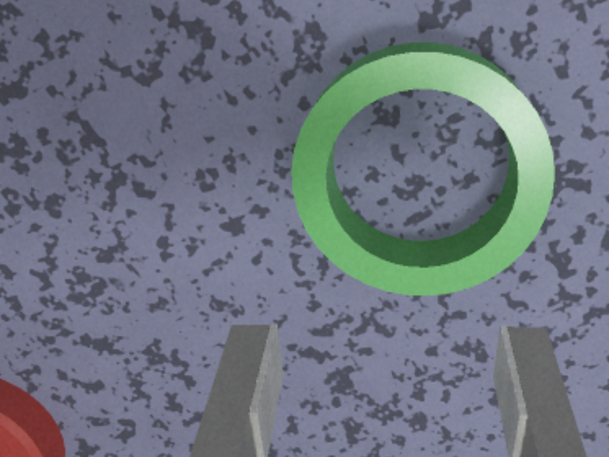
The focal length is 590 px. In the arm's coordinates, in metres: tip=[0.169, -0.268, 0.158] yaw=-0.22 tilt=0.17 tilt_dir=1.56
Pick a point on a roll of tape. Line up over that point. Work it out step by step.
Roll of tape: at (446, 253)
Where the gripper would land: (397, 186)
Error right in the picture ≈ 0.022 m
Error up in the picture ≈ -0.025 m
Picture right, in the arm's axes = (cos(yaw), sin(yaw)) = (cos(-0.22), sin(-0.22)) = (0.976, -0.218)
Picture up, in the arm's axes = (-sin(yaw), cos(yaw)) = (0.218, 0.976)
Move = error right · picture right + error up · picture up = 0.022 · (0.976, -0.218) + (-0.025) · (0.218, 0.976) = (0.016, -0.029) m
New position = tip + move = (0.169, -0.268) + (0.016, -0.029) = (0.185, -0.297) m
Length of the move = √(0.016² + (-0.029)²) = 0.033 m
Lined up before the move (within 0.02 m)? 0.033 ≥ 0.02, so no
